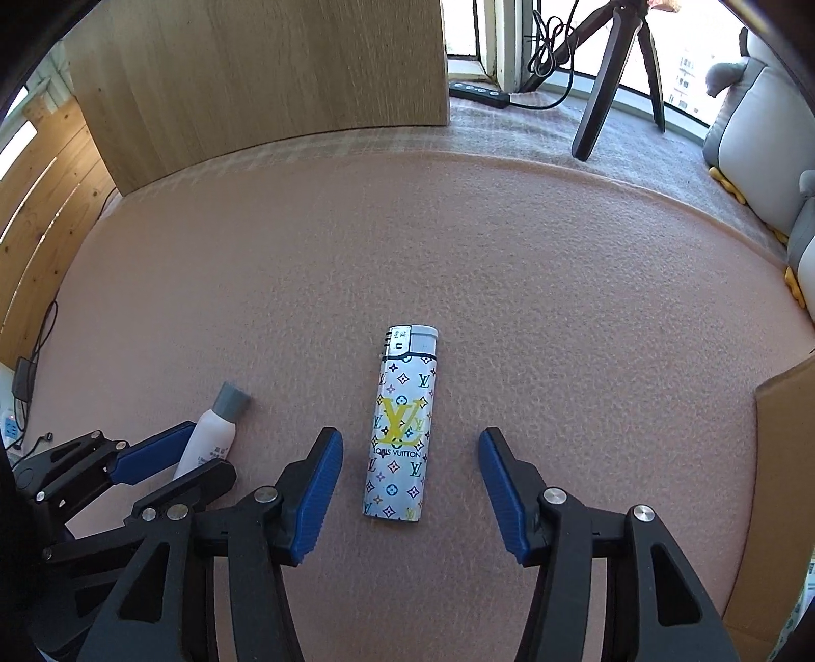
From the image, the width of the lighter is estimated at 2.3 cm.
